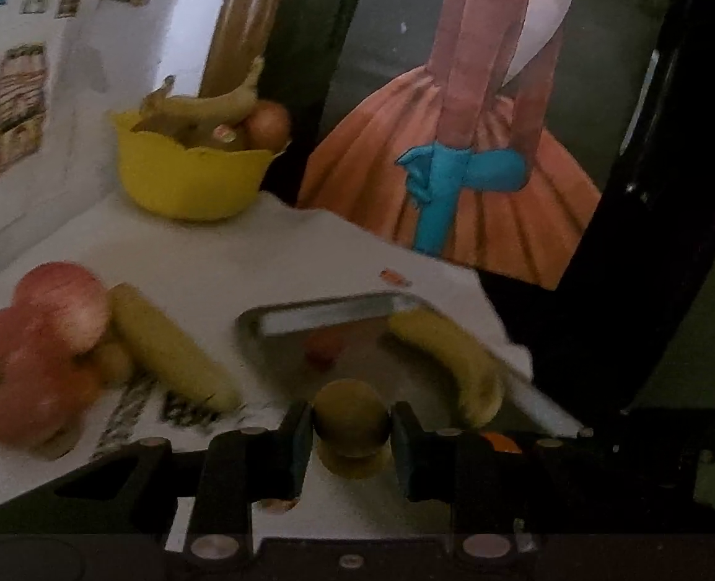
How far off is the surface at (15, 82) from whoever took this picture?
0.261 meters
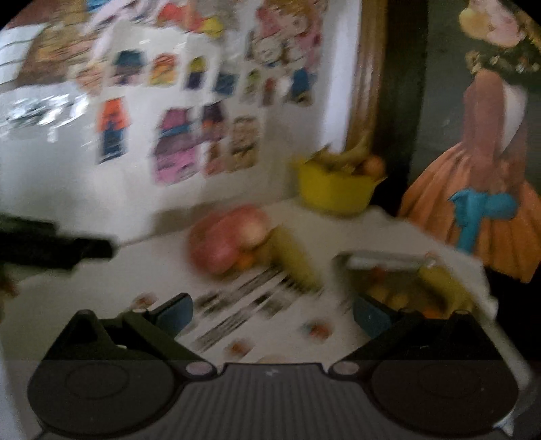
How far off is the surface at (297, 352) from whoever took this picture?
0.205 meters
